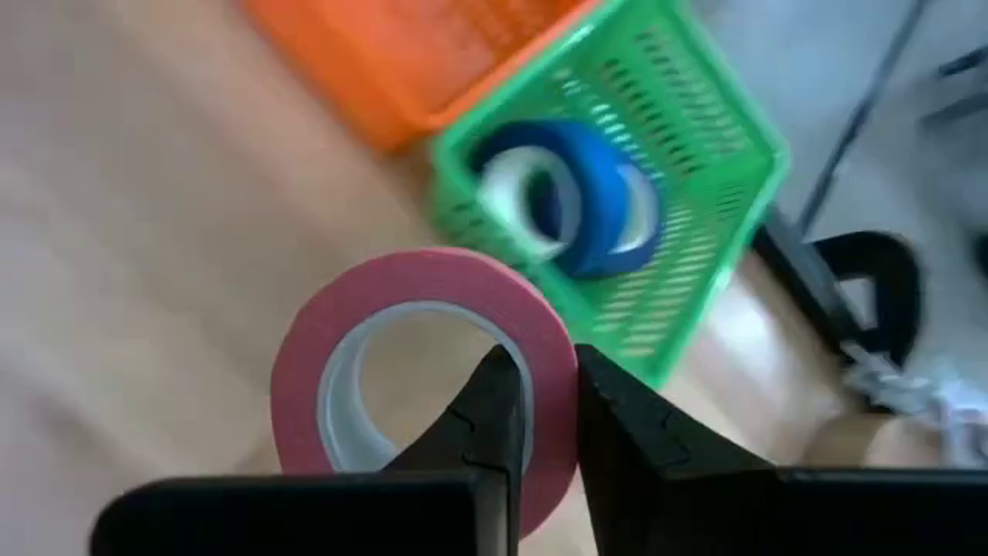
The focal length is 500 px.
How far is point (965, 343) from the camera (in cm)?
226.9
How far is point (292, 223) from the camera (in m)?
0.183
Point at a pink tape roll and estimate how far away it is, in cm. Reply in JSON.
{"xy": [443, 278], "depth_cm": 9.5}
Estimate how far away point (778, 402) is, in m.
0.297
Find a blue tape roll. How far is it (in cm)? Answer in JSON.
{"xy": [571, 139], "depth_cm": 19.9}
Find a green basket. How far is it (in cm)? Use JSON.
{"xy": [633, 76], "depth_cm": 24.7}
